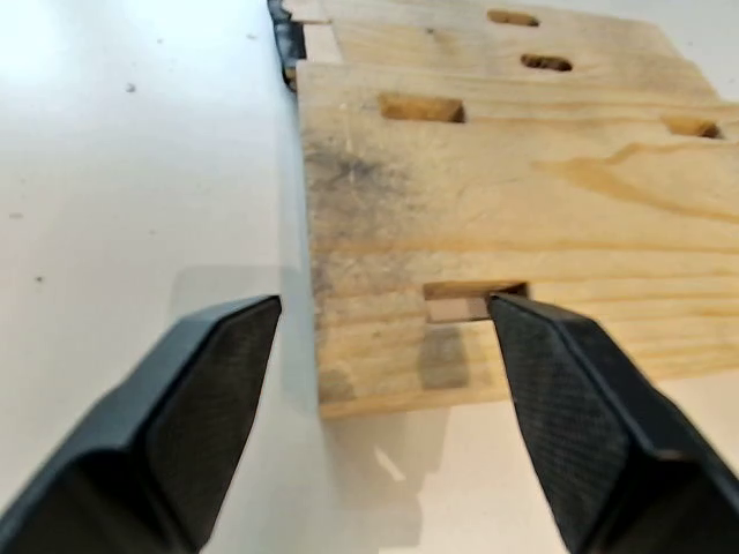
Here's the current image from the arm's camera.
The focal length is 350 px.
**Question:** Report the point-to-point distance between point [537, 184] and point [510, 196]. Give it in centimetres. Tell me briefly.
**Answer:** Estimated: 1.4cm.

**Question:** in the picture how much farther away point [510, 196] is than point [383, 247]
Give it in centimetres. Answer in a sentence.
**Answer:** Point [510, 196] is farther by 2.1cm.

**Question:** Report the depth value at point [573, 244]. Give it in centimetres. Tell me briefly.
**Answer:** 12.4cm, roughly.

**Question:** Seen from the camera, which is farther off, point [283, 504] or point [611, 164]? Answer in a sentence.
**Answer:** Point [611, 164] is the more distant one.

**Question:** How far off is point [537, 184] from whoever took this picture in centimetres? Answer in a sentence.
**Answer:** It's about 13.3cm away.

